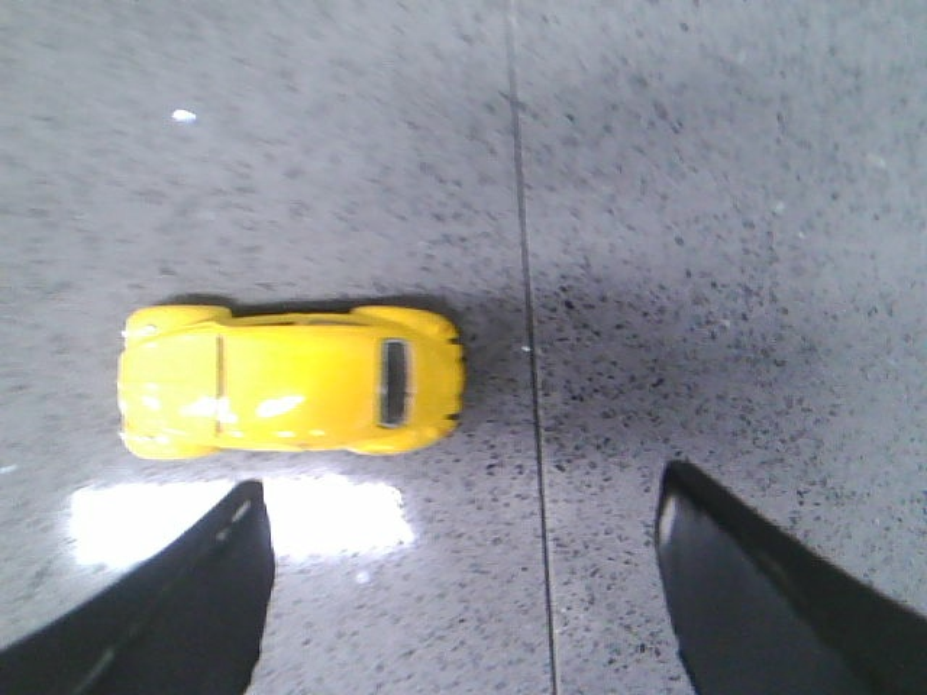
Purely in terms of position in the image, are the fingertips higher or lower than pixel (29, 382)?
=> lower
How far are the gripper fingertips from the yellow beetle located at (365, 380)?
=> 10.0 centimetres
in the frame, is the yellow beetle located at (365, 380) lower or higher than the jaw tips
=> higher
